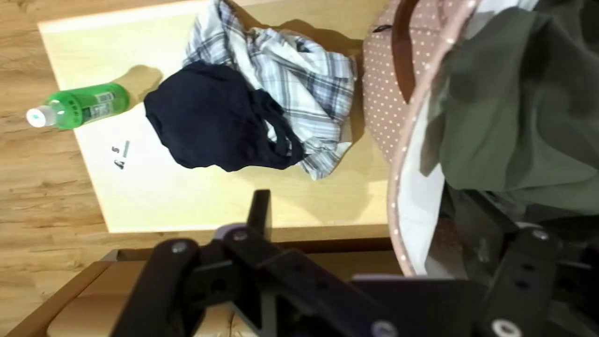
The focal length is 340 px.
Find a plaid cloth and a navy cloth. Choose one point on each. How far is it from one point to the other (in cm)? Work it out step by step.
Plaid cloth: at (304, 84), depth ≈ 60.8 cm
Navy cloth: at (206, 117), depth ≈ 64.7 cm
Difference in the image plane ≈ 19.2 cm
Depth difference = 64.7 − 60.8 = 3.9 cm
Straight-line distance = √(difference in the image plane² + depth difference²) = √(19.2² + 3.9²) = 19.6 cm
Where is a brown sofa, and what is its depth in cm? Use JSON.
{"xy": [88, 304], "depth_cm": 107.1}
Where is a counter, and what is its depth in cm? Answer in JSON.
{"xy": [154, 206], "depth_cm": 81.8}
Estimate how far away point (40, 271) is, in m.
1.546
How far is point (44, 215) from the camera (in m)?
1.435
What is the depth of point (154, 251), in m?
0.106
